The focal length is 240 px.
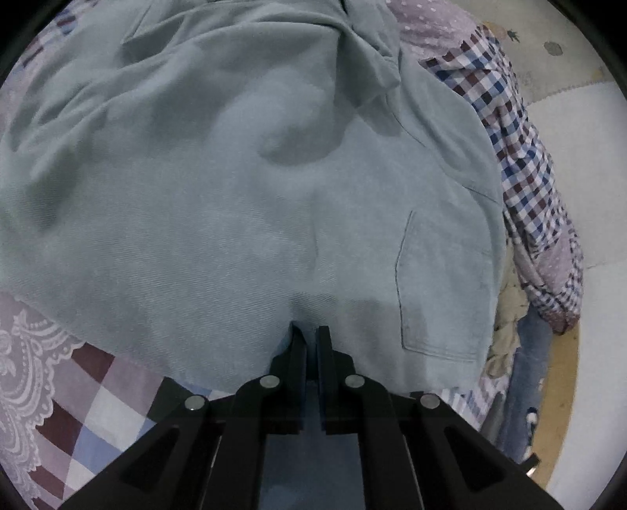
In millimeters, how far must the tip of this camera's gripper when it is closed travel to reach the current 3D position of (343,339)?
33

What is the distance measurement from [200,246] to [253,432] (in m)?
0.087

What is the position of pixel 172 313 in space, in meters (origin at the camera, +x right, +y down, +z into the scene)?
(-0.062, 0.019, 0.096)

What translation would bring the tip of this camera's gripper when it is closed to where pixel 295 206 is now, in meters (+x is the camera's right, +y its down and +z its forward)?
(-0.007, -0.073, 0.004)

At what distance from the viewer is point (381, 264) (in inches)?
7.43

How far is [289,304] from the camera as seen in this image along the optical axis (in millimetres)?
128

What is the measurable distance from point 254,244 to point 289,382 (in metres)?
0.071

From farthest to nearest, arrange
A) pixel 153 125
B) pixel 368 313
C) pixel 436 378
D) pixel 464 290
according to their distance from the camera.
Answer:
1. pixel 464 290
2. pixel 436 378
3. pixel 368 313
4. pixel 153 125

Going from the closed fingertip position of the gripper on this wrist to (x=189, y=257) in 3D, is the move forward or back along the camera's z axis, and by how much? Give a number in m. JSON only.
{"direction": "back", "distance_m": 0.026}

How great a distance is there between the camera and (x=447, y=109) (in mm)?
257

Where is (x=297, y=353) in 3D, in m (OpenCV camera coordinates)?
(-0.005, 0.036, 0.103)

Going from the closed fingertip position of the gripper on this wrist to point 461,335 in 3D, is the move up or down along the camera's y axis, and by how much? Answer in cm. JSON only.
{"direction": "down", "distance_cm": 4.1}

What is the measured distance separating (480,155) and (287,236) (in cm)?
33.2

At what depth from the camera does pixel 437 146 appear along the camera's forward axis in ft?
0.854

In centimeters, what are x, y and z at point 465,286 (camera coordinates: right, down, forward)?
(19.2, 1.7, 25.0)

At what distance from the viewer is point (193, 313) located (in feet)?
0.337

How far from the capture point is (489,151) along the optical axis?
0.261 m

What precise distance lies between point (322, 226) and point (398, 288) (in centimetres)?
9.5

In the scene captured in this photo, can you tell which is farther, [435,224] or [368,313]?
[435,224]

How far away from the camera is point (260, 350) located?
117 millimetres

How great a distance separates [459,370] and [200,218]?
30.4 cm

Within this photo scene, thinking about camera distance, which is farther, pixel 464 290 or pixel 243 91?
pixel 464 290

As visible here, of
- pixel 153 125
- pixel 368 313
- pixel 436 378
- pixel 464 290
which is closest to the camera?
pixel 153 125

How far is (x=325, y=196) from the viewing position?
0.154m

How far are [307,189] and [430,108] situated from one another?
10.66 inches

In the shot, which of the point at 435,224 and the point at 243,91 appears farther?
the point at 435,224

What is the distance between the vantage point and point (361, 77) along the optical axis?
14.2 centimetres
